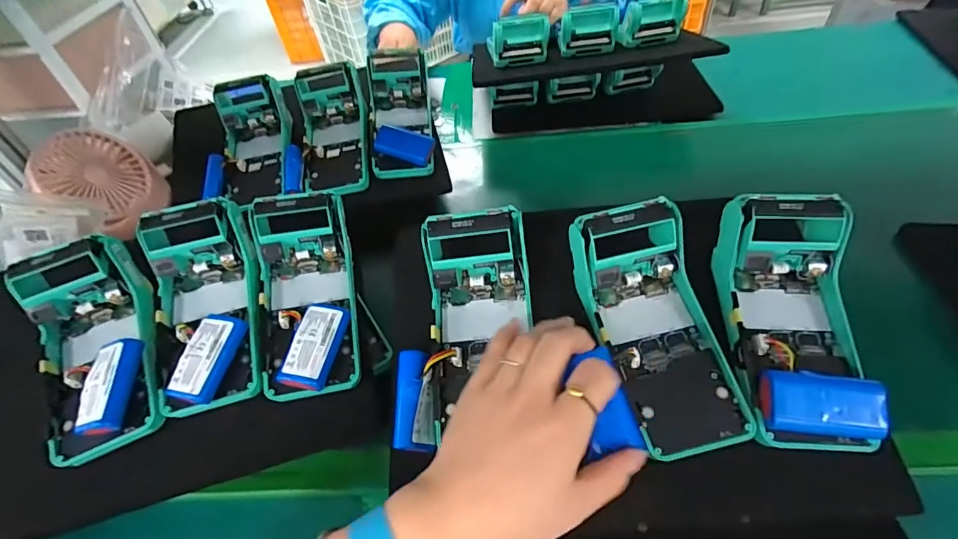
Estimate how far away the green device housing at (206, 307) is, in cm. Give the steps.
Opposite edges: (187, 203), (219, 408)
Actual size ≈ 17.3 cm
Size in the image = √((219 − 187)² + (408 − 203)²) = 207 px
Focal length ≈ 460 px
Distance = focal length × actual size / size in the image = 460 × 17.3 / 207 = 38.4 cm
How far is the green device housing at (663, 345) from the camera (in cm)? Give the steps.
Opposite edges: (611, 208), (701, 453)
Actual size ≈ 18.6 cm
Size in the image = √((701 − 611)² + (453 − 208)²) = 261 px
Distance = focal length × actual size / size in the image = 460 × 18.6 / 261 = 32.8 cm
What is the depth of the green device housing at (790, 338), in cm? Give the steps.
Opposite edges: (773, 193), (820, 451)
Actual size ≈ 17.4 cm
Size in the image = √((820 − 773)² + (451 − 193)²) = 262 px
Distance = focal length × actual size / size in the image = 460 × 17.4 / 262 = 30.5 cm
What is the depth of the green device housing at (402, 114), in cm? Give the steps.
Opposite edges: (399, 50), (404, 178)
Actual size ≈ 16.1 cm
Size in the image = √((404 − 399)² + (178 − 50)²) = 128 px
Distance = focal length × actual size / size in the image = 460 × 16.1 / 128 = 57.9 cm
